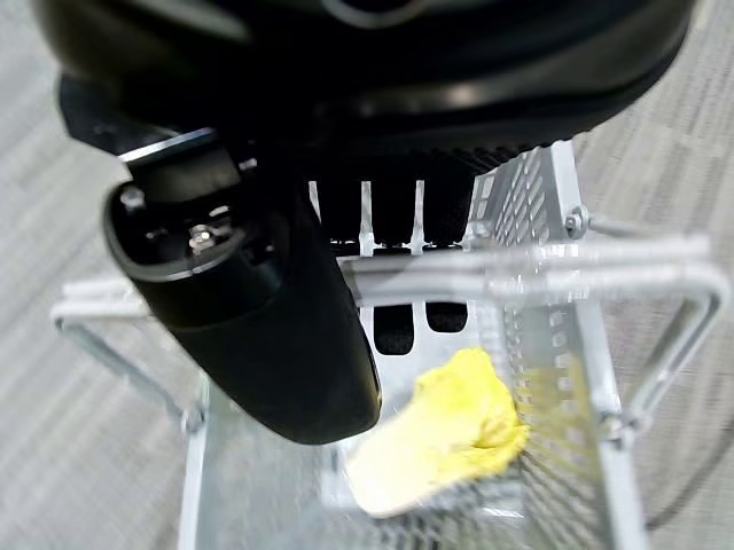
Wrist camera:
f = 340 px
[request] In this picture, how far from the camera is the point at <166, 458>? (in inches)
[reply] 25.3 in.
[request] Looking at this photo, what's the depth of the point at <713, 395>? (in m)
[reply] 0.541 m.
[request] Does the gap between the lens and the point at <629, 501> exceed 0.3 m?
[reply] No.
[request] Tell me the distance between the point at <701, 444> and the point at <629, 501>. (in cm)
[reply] 50.9 cm.
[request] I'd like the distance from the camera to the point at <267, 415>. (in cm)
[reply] 7.9 cm.
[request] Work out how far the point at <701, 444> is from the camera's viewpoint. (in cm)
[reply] 51.8 cm.
